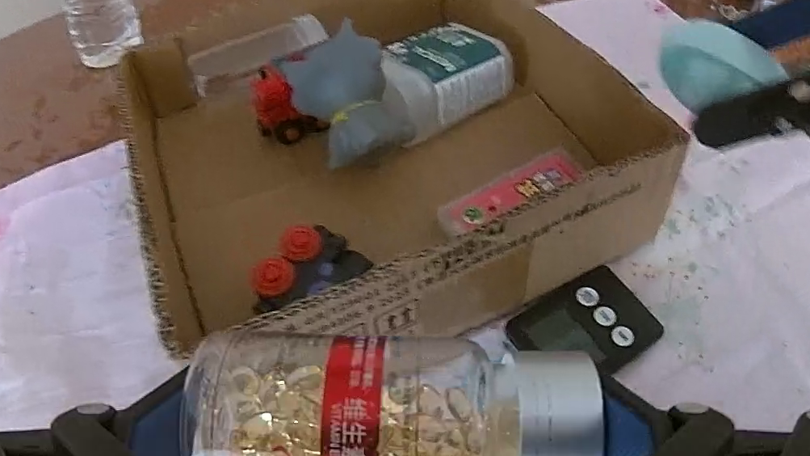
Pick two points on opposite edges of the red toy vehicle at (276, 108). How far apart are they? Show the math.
Physical span ≈ 4.7 cm
Edges: (252, 79), (301, 138)
Apparent span = √((301 − 252)² + (138 − 79)²) = 77 px
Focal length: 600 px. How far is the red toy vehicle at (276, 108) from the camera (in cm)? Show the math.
Depth = focal length × physical span ÷ apparent span = 600 × 4.7 ÷ 77 = 36.6 cm
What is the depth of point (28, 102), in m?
0.449
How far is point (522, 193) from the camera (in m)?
0.312
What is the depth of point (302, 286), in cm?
26.2
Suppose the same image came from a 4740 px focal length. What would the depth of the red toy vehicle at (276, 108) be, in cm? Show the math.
Depth = focal length × physical span ÷ apparent span = 4740 × 4.7 ÷ 77 = 289.3 cm
